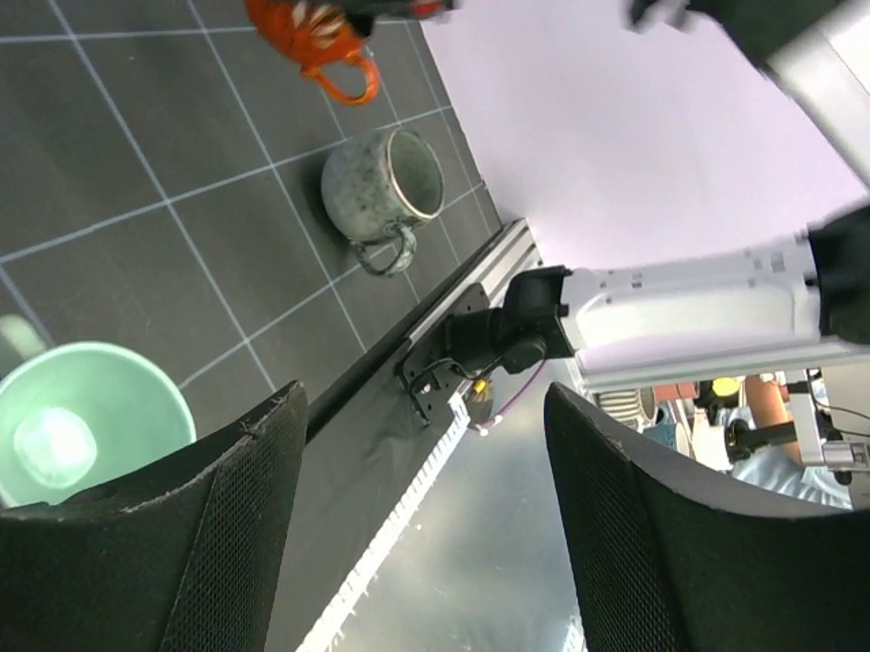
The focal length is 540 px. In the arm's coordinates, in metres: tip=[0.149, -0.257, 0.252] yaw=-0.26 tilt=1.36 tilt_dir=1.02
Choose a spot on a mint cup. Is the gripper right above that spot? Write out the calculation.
Mint cup: at (91, 413)
Where the gripper would land: (80, 453)
Offset right in the picture ~ -0.001 m
Offset up in the picture ~ 0.020 m
Picture right, in the arm's axes = (cos(yaw), sin(yaw)) = (cos(-0.26), sin(-0.26)) = (0.966, -0.257)
Picture up, in the arm's axes = (-sin(yaw), cos(yaw)) = (0.257, 0.966)
Move = offset right * picture right + offset up * picture up = -0.001 * (0.966, -0.257) + 0.020 * (0.257, 0.966) = (0.004, 0.020) m
Goal = tip + move = (0.149, -0.257) + (0.004, 0.020) = (0.153, -0.237) m
Length of the move = sqrt(0.004**2 + 0.020**2) = 0.02040 m
Lined up (within 0.02 m)? 0.02040 >= 0.02, so no
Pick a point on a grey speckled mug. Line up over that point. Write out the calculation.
Grey speckled mug: at (382, 182)
Where the gripper would land: (80, 453)
Offset right in the picture ~ 0.144 m
Offset up in the picture ~ 0.215 m
Picture right, in the arm's axes = (cos(yaw), sin(yaw)) = (cos(-0.26), sin(-0.26)) = (0.966, -0.257)
Picture up, in the arm's axes = (-sin(yaw), cos(yaw)) = (0.257, 0.966)
Move = offset right * picture right + offset up * picture up = 0.144 * (0.966, -0.257) + 0.215 * (0.257, 0.966) = (0.194, 0.171) m
Goal = tip + move = (0.149, -0.257) + (0.194, 0.171) = (0.343, -0.086) m
Length of the move = sqrt(0.194**2 + 0.171**2) = 0.259 m
Lined up to begin with (within 0.02 m)? 0.259 >= 0.02, so no
